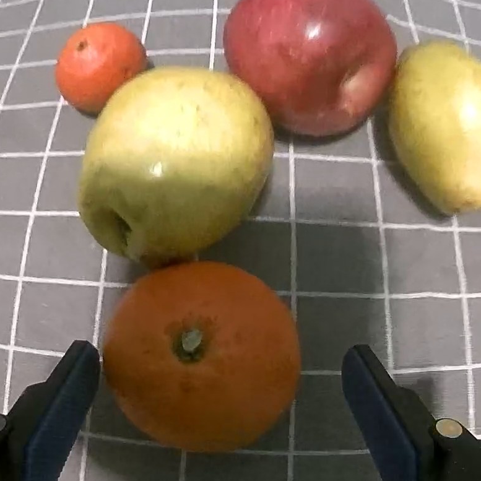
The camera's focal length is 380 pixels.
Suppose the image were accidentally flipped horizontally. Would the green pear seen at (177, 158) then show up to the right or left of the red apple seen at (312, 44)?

Right

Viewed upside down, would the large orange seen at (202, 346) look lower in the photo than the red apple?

No

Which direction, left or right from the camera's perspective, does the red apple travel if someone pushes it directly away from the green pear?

Right

